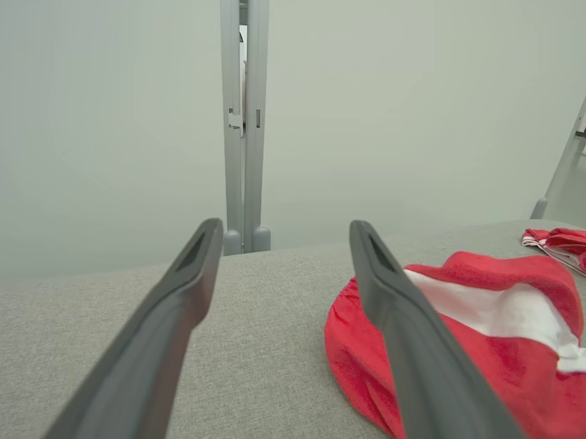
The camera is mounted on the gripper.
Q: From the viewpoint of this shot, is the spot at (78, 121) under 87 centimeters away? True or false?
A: true
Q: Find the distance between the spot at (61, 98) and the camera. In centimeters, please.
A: Approximately 49.1 centimeters.
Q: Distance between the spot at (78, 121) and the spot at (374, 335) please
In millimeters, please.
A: About 565 millimeters, straight-line.
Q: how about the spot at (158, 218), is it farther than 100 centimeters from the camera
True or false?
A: false
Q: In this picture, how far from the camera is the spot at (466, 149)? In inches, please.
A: About 33.4 inches from the camera.
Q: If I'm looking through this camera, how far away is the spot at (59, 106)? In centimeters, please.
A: It's about 49.5 centimeters away.
